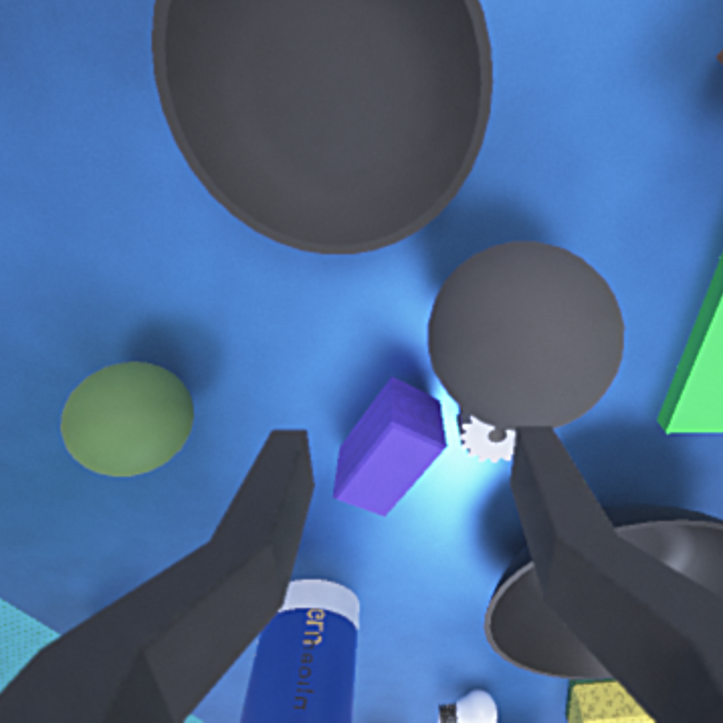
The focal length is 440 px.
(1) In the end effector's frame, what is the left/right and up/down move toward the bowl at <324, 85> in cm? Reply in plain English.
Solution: Jog 2.4 cm to the left and 7.8 cm up.
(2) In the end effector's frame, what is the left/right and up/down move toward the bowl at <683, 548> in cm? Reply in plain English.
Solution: Jog 14.5 cm to the right and 13.2 cm down.
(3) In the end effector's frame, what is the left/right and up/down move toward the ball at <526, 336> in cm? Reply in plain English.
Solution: Jog 2.8 cm to the right and 2.2 cm up.
